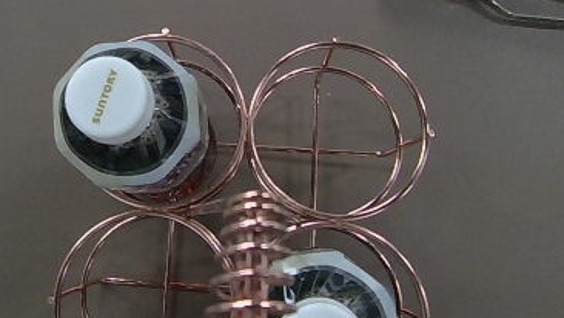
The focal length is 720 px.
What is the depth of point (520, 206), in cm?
46.8
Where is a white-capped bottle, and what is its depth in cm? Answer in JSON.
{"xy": [131, 125], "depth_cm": 26.2}
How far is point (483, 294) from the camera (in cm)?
45.5
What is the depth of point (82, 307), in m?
0.440
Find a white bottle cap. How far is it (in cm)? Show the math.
Location: (108, 94)
Opposite edges: (78, 68), (142, 132)
Span in the image = √((142 - 78)² + (132 - 68)²) = 91 px
Physical span ≈ 3.4 cm
Depth = focal length · physical span / span in the image = 720 · 3.4 / 91 = 26.9 cm
